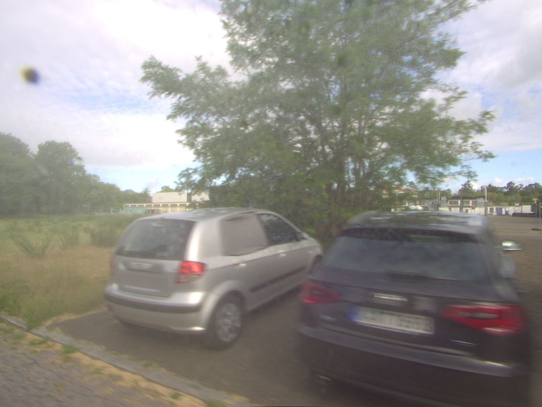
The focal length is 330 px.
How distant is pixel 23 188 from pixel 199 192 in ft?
195

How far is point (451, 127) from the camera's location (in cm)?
874

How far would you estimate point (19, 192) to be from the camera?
179ft

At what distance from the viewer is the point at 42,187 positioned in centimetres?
5032

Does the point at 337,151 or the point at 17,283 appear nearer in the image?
the point at 17,283

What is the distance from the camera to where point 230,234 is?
3.95 m

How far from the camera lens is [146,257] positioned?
142 inches

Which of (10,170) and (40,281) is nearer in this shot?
(40,281)

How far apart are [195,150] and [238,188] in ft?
10.5

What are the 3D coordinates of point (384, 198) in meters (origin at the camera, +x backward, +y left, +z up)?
(-16.18, -5.60, 0.24)

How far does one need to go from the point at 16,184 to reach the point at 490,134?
65749 millimetres

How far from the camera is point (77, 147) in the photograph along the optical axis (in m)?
52.6

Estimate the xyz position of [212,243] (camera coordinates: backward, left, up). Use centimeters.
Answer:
(-362, 63, -42)

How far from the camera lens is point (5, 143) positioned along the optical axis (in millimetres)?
69326

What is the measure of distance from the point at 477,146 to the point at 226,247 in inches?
490

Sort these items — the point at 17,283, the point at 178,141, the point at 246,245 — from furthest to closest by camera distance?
the point at 178,141
the point at 17,283
the point at 246,245

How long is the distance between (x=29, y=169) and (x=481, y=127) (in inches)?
2595

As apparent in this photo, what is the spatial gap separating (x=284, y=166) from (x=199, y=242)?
4079 mm

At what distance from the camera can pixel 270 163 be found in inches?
293

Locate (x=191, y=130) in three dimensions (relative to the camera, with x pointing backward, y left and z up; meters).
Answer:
(-6.81, 1.60, 1.42)

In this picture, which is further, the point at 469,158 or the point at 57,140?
the point at 57,140

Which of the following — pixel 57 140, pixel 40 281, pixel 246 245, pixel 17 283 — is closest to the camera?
pixel 246 245

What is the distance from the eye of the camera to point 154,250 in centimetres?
426
